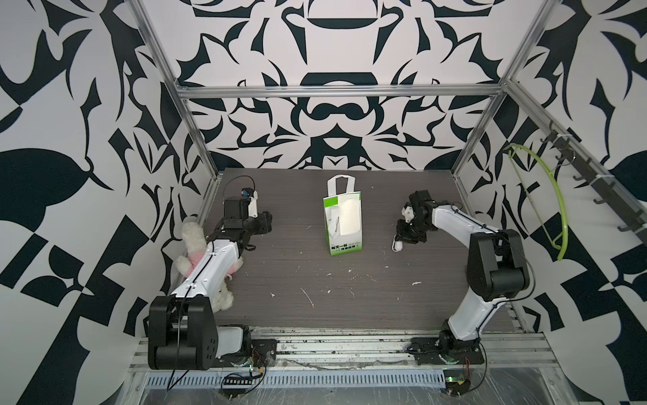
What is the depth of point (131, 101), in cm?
74.4
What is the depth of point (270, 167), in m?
1.240
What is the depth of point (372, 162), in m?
1.242
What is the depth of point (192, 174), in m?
1.086
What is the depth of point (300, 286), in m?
0.888
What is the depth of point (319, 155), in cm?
121.0
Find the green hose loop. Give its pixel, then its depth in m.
(510, 146), 0.909 m
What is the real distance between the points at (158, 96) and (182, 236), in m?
0.490
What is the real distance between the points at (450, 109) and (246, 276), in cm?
101.3
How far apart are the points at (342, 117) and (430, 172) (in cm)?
52.2
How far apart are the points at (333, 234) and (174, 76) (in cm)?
79.0
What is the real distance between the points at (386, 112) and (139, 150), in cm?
88.0
